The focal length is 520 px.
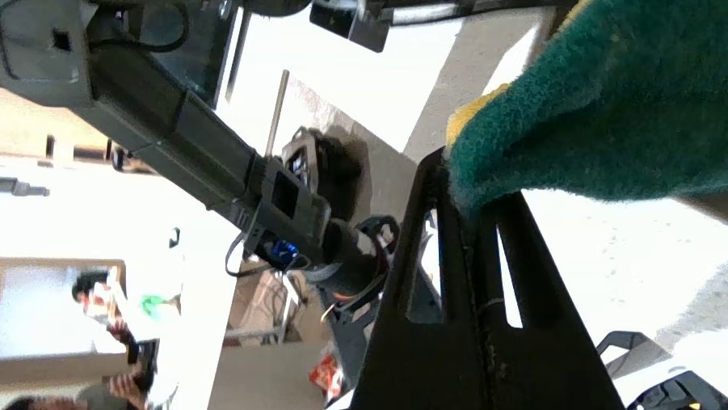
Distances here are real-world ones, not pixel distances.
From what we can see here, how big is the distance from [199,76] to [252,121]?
0.235m

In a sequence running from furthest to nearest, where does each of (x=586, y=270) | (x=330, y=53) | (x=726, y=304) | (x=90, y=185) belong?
(x=90, y=185) → (x=330, y=53) → (x=586, y=270) → (x=726, y=304)

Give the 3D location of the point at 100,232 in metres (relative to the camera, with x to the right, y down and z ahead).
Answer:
(-1.584, 0.161, 3.300)

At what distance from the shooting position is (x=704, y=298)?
325 millimetres

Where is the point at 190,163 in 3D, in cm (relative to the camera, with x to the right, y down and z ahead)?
(-15.1, -3.7, 46.9)

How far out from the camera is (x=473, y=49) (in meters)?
0.542

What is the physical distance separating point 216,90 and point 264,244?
984mm

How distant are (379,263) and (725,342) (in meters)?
0.419

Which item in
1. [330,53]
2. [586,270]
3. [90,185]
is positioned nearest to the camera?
[586,270]

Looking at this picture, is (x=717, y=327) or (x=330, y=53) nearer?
(x=717, y=327)

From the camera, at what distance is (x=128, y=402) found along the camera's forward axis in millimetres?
2366

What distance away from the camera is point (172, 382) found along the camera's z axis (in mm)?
1737

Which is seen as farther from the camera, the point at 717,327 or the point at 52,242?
the point at 52,242

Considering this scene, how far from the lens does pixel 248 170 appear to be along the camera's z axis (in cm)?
52.3

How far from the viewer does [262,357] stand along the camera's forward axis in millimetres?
2017

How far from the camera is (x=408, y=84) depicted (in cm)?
64.9

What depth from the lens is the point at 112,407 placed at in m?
2.369

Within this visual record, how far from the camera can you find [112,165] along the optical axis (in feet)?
10.394

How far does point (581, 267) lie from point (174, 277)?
61.15 inches

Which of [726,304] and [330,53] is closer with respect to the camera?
[726,304]

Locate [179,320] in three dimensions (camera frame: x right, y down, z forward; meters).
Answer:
(-0.591, 0.370, 1.751)

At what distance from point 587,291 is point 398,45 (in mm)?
404

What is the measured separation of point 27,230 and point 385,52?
3146 mm
